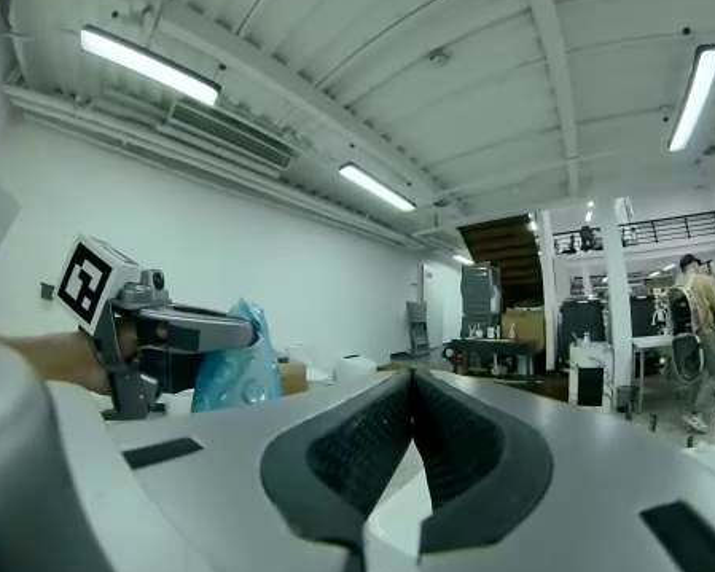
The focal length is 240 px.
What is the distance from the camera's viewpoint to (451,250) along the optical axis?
491.3 centimetres

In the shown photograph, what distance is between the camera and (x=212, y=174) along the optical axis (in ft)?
8.338

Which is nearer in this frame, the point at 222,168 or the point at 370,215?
the point at 222,168

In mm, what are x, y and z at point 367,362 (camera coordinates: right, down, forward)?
(118, 1127, 3537)

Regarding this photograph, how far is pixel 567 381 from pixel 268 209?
174.95 inches

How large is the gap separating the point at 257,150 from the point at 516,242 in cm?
420.7

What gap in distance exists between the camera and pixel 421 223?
4.219 metres

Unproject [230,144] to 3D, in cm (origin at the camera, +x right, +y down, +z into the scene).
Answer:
(-131.2, -132.2, 207.7)

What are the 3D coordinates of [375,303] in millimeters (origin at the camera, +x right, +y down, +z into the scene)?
(305, 315, 4314)

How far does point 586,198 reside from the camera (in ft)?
6.756

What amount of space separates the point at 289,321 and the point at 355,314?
1.148 metres

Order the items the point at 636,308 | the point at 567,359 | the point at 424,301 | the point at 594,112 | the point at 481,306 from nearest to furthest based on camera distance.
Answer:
the point at 594,112, the point at 636,308, the point at 567,359, the point at 481,306, the point at 424,301

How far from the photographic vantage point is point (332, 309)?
3.732 metres

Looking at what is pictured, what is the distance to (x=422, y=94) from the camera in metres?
1.532

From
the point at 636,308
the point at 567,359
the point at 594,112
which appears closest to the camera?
the point at 594,112

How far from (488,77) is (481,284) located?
284.6 cm

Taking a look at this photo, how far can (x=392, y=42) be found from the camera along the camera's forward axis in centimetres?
112.5

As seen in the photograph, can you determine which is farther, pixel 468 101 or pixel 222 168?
pixel 222 168

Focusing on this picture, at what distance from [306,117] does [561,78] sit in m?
2.158

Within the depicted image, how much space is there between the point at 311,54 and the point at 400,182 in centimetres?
189.4

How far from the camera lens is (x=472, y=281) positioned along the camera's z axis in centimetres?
348.3

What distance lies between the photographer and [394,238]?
4.116 metres

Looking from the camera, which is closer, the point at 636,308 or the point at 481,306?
the point at 636,308
